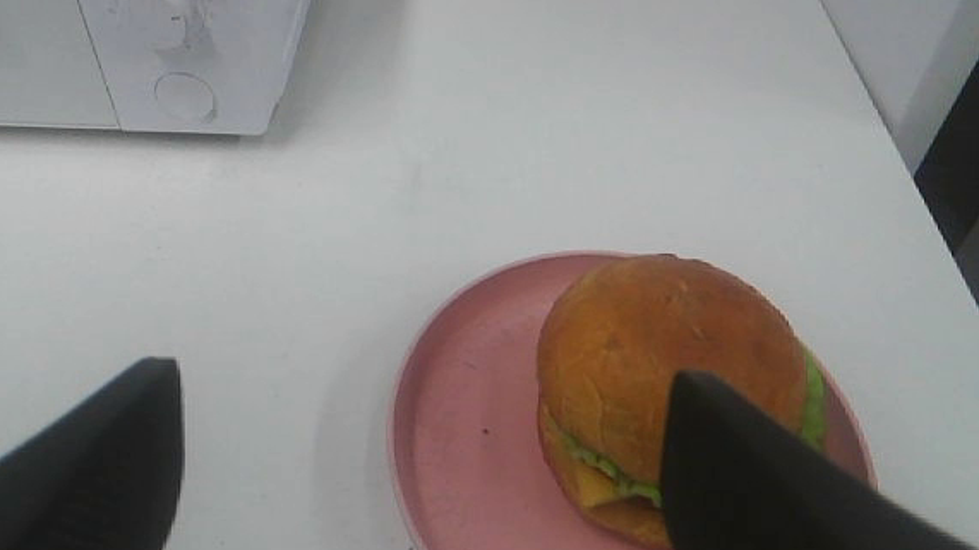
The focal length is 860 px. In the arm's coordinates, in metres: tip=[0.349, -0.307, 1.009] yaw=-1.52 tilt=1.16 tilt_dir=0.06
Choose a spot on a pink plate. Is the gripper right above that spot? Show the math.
Pink plate: pixel (467, 492)
Where the gripper would land: below the picture
Offset right in the picture ~ 0.019 m
Offset up in the picture ~ 0.117 m
Picture right, in the arm's axes = (cos(yaw), sin(yaw)) = (cos(-1.52), sin(-1.52)) = (0.051, -0.999)
Picture up, in the arm's axes = (-sin(yaw), cos(yaw)) = (0.999, 0.051)
Move = offset right * picture right + offset up * picture up = 0.019 * (0.051, -0.999) + 0.117 * (0.999, 0.051) = (0.118, -0.013) m
Target = tip + move = (0.349, -0.307) + (0.118, -0.013) = (0.467, -0.320) m
Length of the move = sqrt(0.118**2 + (-0.013)**2) = 0.119 m
Lined up (within 0.02 m)? 0.119 >= 0.02, so no
